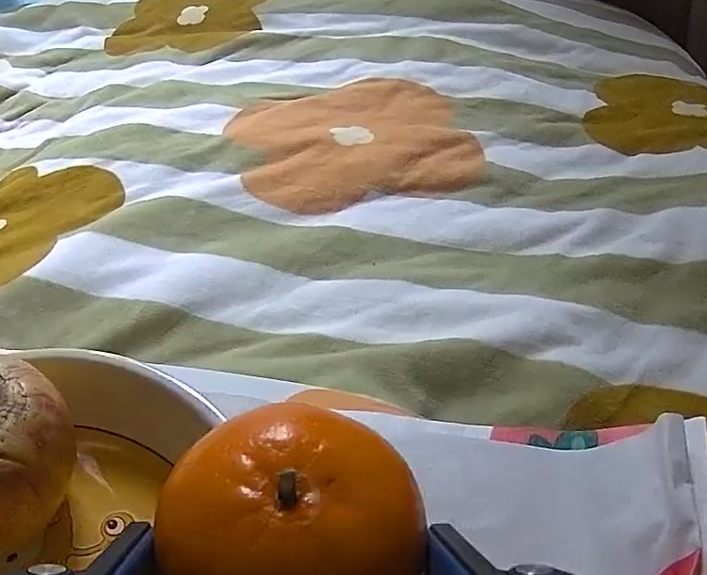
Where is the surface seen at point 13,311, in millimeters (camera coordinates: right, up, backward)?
(-296, -15, -563)

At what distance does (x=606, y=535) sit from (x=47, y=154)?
2.502ft

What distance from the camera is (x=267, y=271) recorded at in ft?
2.009

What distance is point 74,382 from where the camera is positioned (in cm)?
25.7

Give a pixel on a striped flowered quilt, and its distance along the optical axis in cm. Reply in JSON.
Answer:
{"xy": [276, 169], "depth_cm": 71.9}

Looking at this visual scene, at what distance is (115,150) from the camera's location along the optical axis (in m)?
0.767

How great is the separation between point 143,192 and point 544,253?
401 mm

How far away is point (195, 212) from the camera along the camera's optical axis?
66.8 cm

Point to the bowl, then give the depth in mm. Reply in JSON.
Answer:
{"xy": [135, 381], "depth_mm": 250}

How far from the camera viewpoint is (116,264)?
1.998 feet

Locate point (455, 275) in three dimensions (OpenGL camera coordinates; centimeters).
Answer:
(8.7, 1.1, -60.1)

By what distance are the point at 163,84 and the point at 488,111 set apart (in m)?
0.422

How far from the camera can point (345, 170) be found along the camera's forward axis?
2.352 ft

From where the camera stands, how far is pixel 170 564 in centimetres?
11.5

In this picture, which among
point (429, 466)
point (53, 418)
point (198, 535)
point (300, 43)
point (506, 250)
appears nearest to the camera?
point (198, 535)

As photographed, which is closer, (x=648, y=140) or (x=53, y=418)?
(x=53, y=418)

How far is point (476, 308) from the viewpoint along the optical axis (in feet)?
1.852

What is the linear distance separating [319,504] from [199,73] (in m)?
0.876

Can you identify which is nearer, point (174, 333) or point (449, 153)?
point (174, 333)
